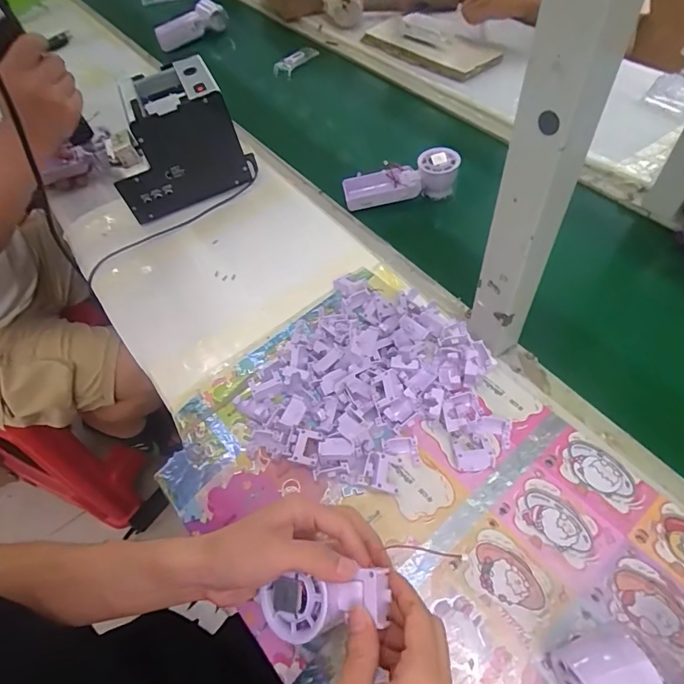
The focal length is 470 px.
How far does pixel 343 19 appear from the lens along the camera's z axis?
1.080m

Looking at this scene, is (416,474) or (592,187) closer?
(416,474)

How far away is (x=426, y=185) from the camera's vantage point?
2.220 ft

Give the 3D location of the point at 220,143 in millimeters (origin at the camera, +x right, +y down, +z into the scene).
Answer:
(-176, -287, 671)

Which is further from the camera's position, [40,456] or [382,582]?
[40,456]

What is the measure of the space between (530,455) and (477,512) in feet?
0.250

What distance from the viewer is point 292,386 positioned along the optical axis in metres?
0.496

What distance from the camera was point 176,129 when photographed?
636mm

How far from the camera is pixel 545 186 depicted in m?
0.329

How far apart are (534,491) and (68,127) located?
2.334 ft

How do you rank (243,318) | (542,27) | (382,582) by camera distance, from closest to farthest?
(542,27), (382,582), (243,318)

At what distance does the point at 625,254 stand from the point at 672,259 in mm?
58

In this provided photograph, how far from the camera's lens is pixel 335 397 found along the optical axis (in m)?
0.474

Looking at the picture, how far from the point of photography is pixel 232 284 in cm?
61.8

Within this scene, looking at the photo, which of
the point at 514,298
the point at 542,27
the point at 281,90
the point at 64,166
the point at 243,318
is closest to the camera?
the point at 542,27

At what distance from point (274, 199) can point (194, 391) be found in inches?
13.53

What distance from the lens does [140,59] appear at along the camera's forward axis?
1.128 meters

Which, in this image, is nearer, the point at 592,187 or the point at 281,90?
the point at 592,187

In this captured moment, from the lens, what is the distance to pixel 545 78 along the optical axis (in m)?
0.286

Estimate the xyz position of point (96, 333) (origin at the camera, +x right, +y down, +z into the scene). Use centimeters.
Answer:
(-42.2, -1.5, 80.0)

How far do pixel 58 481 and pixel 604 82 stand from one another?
1.215 meters

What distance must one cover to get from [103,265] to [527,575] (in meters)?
0.652

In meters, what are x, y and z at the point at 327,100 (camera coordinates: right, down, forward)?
(-0.033, -0.544, 1.050)
